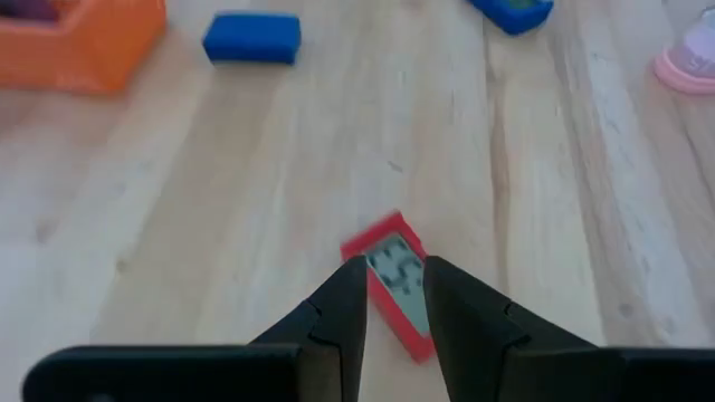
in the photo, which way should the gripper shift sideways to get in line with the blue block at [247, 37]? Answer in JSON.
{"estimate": "left"}
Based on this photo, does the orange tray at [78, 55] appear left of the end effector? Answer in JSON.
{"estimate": true}
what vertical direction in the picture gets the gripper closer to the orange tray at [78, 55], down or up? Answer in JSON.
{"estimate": "up"}
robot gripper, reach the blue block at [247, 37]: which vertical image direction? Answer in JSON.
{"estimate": "up"}
